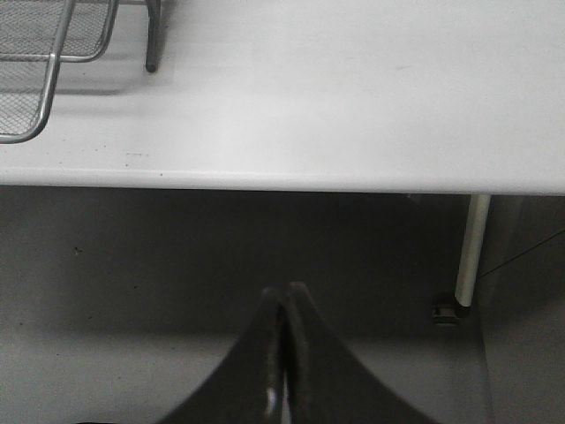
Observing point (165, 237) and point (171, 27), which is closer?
point (171, 27)

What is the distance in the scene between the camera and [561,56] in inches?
16.92

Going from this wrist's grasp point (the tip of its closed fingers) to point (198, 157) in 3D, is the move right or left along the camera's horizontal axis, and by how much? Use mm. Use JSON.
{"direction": "left", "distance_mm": 75}

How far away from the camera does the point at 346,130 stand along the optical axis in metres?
0.396

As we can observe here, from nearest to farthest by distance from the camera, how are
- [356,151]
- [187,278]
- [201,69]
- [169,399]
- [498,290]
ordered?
[356,151] < [201,69] < [498,290] < [169,399] < [187,278]

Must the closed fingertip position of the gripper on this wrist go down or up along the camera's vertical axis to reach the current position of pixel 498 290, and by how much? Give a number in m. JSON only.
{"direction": "down", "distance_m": 0.152}

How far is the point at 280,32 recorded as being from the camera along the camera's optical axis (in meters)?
0.442

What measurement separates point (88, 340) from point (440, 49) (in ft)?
3.327

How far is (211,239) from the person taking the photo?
1.156 m

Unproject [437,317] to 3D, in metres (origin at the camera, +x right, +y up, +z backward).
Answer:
(0.389, -0.285, -1.079)

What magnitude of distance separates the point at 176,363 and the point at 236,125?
0.815 meters

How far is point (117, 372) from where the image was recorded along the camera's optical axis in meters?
1.037

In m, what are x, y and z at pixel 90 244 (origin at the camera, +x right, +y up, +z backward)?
(-0.501, -0.112, -1.158)

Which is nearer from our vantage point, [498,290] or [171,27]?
[171,27]

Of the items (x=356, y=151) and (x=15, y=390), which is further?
(x=15, y=390)

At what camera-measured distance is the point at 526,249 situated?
2.520 feet

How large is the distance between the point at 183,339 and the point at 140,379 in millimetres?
127

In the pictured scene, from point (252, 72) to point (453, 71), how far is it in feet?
0.635

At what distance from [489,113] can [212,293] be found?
2.794 ft

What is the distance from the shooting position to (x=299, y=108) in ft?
1.332

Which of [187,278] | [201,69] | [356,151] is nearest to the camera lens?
[356,151]

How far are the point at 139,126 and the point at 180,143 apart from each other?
0.043 m

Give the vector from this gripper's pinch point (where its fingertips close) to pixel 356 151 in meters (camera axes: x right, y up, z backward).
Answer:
(0.065, 0.077, -0.272)

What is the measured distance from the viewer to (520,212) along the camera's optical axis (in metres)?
0.796

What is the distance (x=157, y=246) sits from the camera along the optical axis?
115.2 centimetres

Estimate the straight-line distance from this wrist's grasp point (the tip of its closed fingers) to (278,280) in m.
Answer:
1.015

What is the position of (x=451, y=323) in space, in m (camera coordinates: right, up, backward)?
(0.421, -0.298, -1.072)
